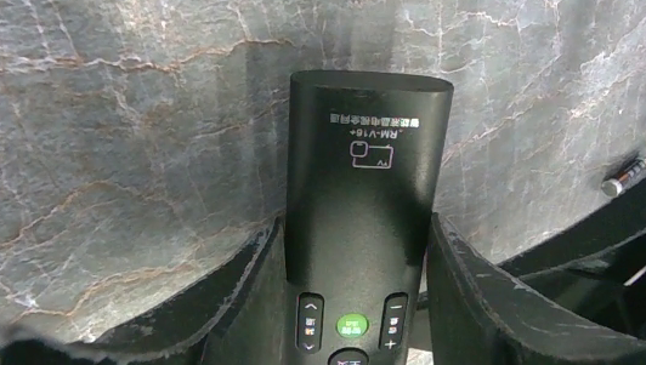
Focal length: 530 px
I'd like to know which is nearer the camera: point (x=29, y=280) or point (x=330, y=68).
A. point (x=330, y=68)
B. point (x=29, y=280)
B

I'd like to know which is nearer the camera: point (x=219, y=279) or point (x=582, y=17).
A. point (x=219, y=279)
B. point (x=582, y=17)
A

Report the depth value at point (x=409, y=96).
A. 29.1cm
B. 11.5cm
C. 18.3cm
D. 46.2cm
B

